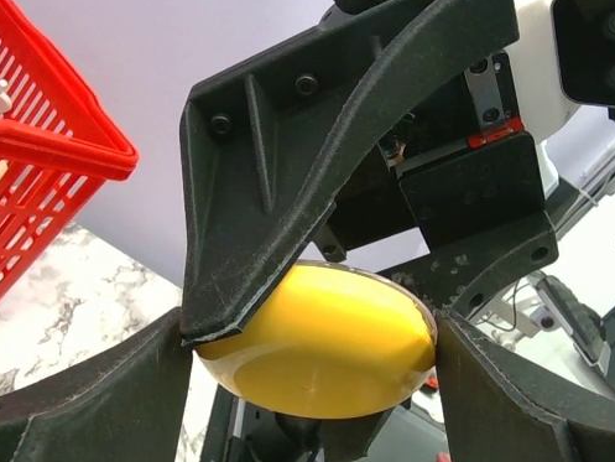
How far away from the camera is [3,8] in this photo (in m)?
0.53

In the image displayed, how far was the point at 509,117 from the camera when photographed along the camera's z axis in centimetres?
17.2

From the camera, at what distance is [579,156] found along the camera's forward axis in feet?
2.47

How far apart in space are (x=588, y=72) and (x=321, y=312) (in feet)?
0.41

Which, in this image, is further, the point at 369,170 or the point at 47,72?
the point at 47,72

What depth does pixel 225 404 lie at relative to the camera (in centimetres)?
63.1

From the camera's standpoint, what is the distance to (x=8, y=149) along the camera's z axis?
34.2 cm

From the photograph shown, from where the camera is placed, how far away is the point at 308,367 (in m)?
0.12

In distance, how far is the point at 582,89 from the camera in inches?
6.54

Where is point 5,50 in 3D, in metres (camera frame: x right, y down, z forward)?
(-0.316, -0.189, 0.534)

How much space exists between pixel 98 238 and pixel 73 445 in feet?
2.36

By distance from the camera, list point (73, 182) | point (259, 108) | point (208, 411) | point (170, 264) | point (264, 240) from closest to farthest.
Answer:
1. point (264, 240)
2. point (259, 108)
3. point (73, 182)
4. point (208, 411)
5. point (170, 264)

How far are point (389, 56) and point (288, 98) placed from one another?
0.122ft

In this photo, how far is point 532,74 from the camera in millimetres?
166

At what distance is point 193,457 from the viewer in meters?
0.52

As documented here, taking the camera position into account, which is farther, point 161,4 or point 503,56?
point 161,4

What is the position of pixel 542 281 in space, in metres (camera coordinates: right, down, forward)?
(0.387, 0.083, 0.771)

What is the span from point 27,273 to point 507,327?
818 millimetres

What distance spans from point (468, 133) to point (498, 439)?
0.400ft

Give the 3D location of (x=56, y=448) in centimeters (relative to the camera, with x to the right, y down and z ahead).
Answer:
(-3.9, 3.4, 7.5)

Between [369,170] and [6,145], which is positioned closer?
[369,170]

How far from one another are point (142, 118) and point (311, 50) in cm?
64.4

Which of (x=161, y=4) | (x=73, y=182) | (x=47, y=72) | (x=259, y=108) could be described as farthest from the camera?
(x=161, y=4)
